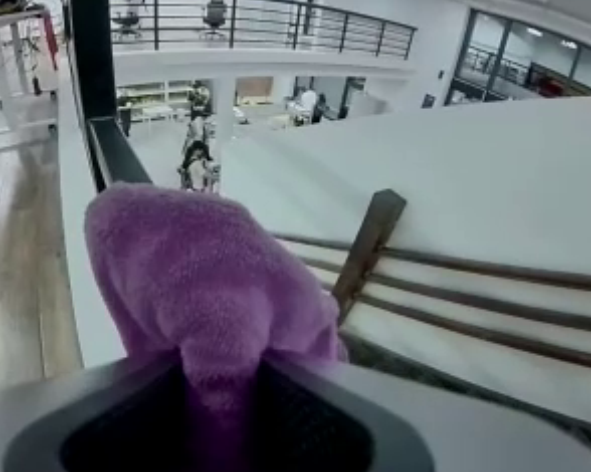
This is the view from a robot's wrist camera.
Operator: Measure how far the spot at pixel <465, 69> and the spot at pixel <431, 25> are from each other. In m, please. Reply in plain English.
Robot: A straight line from the spot at pixel <465, 69> to the spot at pixel <431, 25> would be 1.31 m long.
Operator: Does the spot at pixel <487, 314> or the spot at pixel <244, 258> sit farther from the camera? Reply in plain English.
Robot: Between the spot at pixel <244, 258> and the spot at pixel <487, 314>, the one that lies farther from the camera is the spot at pixel <487, 314>.
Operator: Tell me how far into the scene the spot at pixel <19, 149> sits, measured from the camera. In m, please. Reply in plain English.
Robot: The spot at pixel <19, 149> sits 1.21 m from the camera.
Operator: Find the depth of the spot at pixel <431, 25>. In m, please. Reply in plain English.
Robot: The estimated depth of the spot at pixel <431, 25> from the camera is 6.19 m.
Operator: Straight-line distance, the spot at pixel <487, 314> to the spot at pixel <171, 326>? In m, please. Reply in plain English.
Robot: The vector from the spot at pixel <487, 314> to the spot at pixel <171, 326> has a length of 1.69 m.
